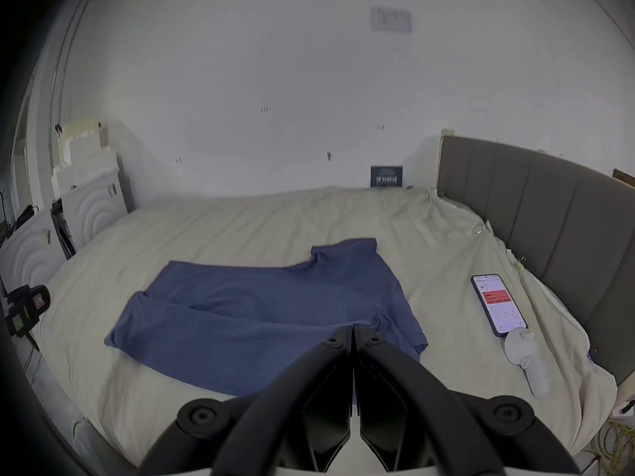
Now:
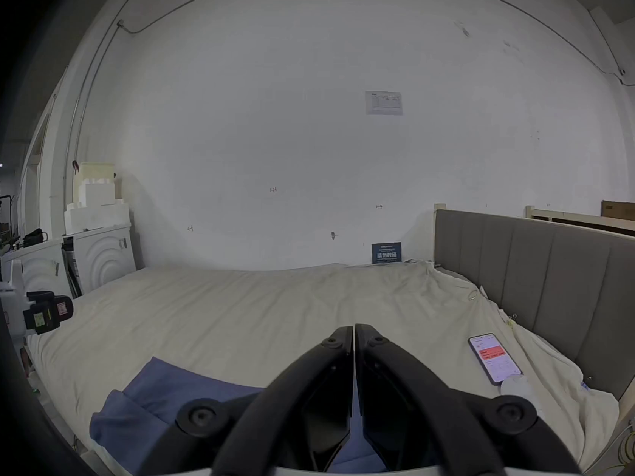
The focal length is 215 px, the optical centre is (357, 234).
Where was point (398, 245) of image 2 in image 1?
[400, 169]
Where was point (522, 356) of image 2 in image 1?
[528, 307]
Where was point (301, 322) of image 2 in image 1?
[287, 247]
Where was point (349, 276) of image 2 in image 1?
[344, 199]
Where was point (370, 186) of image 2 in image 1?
[372, 104]
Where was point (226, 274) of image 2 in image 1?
[215, 201]
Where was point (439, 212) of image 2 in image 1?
[446, 139]
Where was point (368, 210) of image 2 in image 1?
[368, 130]
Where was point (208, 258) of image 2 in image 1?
[198, 188]
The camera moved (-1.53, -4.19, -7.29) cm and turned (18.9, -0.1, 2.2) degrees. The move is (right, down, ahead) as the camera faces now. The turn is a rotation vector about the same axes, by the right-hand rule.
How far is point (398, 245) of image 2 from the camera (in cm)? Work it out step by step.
In image 1: (400, 169)
Lens distortion: small
Without the rotation = (400, 169) rotated by (-18.9, 0.1, -2.2) degrees = (397, 240)
Shift in y = 240 - 245 = -5 px, too small to triangulate
Estimated depth ≈ 126.6 cm
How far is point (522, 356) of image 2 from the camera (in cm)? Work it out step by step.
In image 1: (528, 307)
Lens distortion: too large to triangulate
Estimated depth ≈ 35.1 cm
